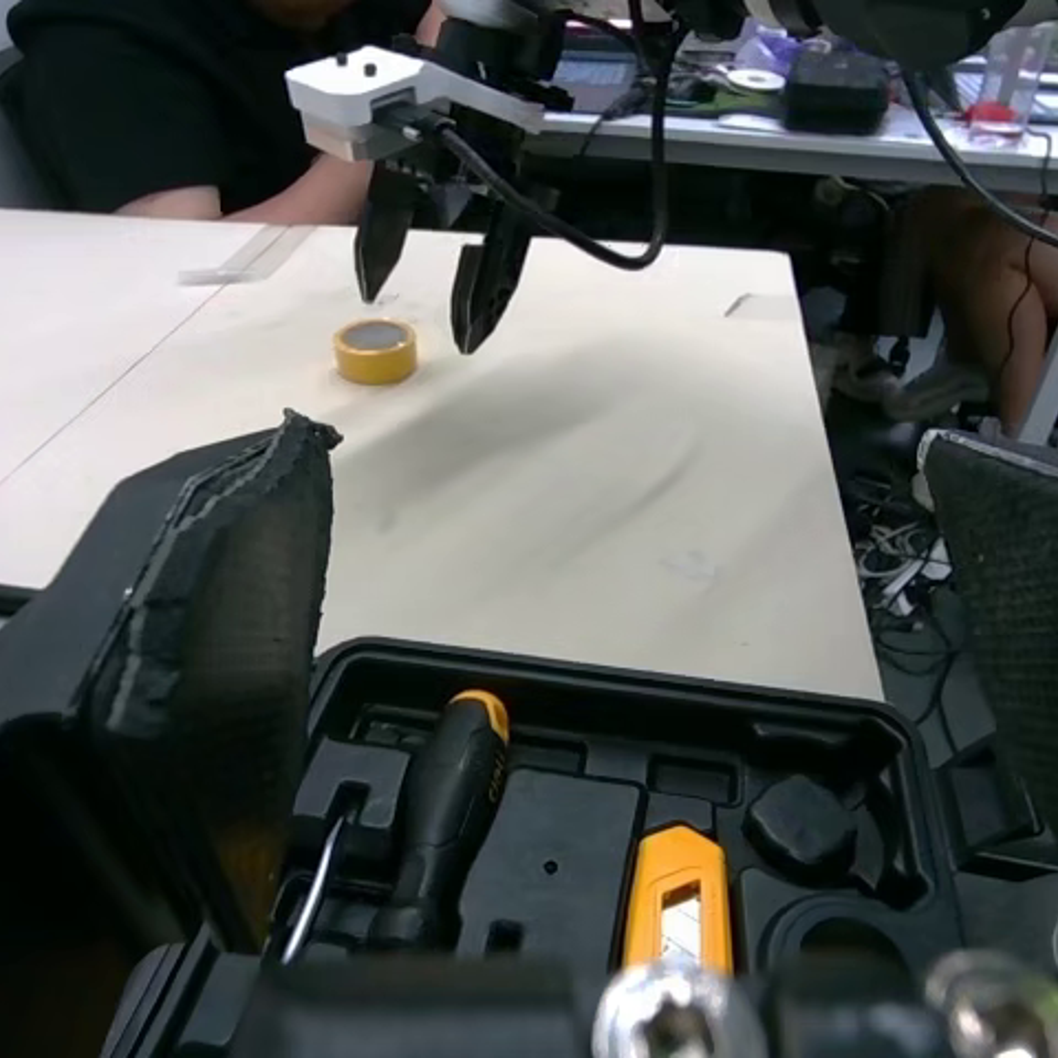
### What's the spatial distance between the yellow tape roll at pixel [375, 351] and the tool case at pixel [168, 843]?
43.0 cm

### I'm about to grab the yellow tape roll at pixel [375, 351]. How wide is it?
4.3 cm

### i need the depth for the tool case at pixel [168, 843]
6.2 cm

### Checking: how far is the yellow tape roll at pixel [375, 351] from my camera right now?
46.7 cm

